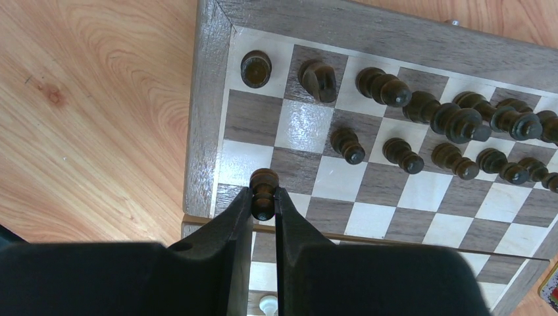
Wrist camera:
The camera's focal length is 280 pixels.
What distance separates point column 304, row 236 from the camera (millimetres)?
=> 82 millimetres
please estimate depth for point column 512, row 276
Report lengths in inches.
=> 9.0 inches
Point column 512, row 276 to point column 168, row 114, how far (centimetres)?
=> 29.6 centimetres
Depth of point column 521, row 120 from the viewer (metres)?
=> 0.127 metres
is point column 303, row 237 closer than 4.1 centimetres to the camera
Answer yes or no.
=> no
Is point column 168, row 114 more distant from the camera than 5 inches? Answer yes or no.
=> yes
